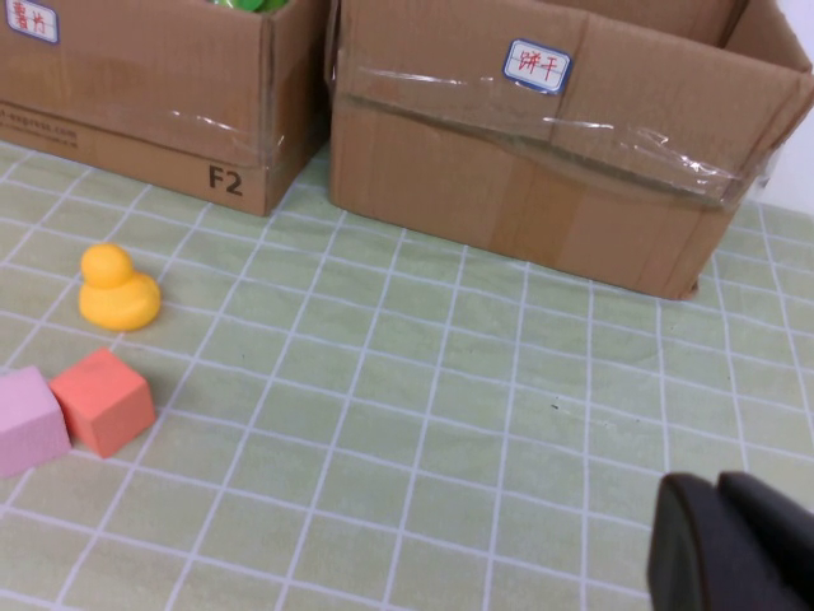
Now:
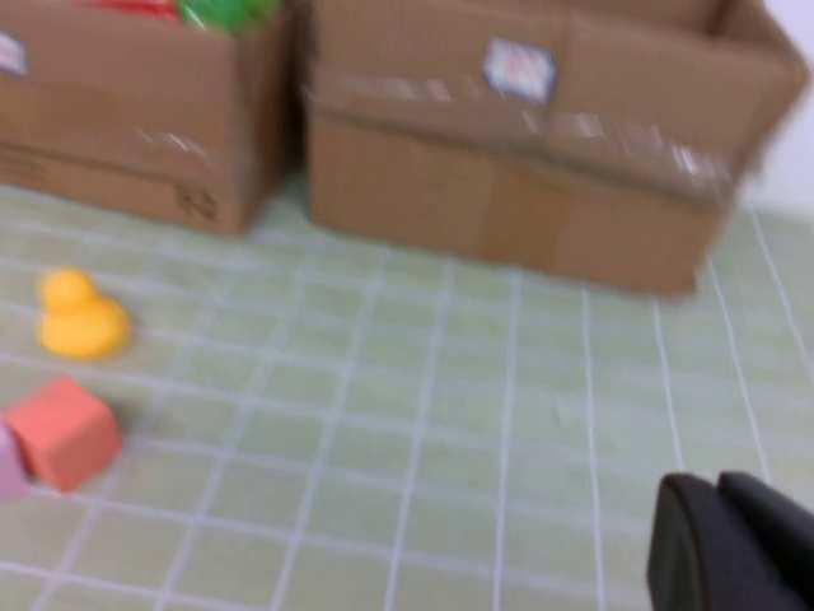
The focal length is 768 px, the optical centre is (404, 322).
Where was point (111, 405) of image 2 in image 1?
[146, 377]
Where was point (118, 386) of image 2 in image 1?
[151, 359]
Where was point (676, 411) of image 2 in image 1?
[667, 409]
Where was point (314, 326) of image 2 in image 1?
[333, 309]
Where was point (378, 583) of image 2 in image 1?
[383, 557]
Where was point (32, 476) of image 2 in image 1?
[75, 440]
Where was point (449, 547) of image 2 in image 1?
[449, 527]
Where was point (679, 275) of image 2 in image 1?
[682, 277]
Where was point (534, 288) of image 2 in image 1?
[543, 281]
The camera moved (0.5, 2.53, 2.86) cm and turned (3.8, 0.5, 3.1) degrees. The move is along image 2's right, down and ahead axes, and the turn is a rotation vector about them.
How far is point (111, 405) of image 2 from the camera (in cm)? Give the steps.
In image 1: (146, 377)
Lens distortion: small
Without the rotation = (146, 377) rotated by (-3.8, -0.5, -3.1) degrees = (141, 443)
Shift in y = 443 - 405 = 38 px
Pixels from centre = 443 - 322 = 121 px
Depth = (focal length · move down - pixels from centre · move ahead) / shift = (768 · 2.53 - 121 · 2.86) / 38 = (1943.04 - 346.06) / 38 = 1596.98 / 38 = 42.0 cm
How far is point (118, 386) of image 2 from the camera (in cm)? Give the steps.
In image 1: (151, 359)
Lens distortion: small
Without the rotation = (151, 359) rotated by (-3.8, -0.5, -3.1) degrees = (146, 424)
Shift in y = 424 - 386 = 38 px
Pixels from centre = 424 - 322 = 102 px
Depth = (focal length · move down - pixels from centre · move ahead) / shift = (768 · 2.53 - 102 · 2.86) / 38 = (1943.04 - 291.72) / 38 = 1651.32 / 38 = 43.5 cm
